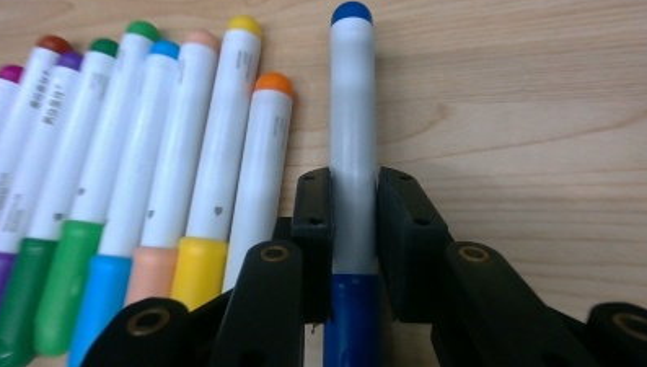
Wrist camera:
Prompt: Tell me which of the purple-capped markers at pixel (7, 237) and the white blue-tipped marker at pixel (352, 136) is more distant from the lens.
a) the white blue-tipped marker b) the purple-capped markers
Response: b

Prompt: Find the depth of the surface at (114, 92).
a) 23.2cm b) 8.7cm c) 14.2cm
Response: c

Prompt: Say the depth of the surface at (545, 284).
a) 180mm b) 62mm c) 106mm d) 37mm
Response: c

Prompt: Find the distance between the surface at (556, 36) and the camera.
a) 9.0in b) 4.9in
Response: b

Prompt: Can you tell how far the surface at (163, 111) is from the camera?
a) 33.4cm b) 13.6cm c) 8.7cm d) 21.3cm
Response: b

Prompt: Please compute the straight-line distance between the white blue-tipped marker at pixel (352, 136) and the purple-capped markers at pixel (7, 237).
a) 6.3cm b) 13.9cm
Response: b

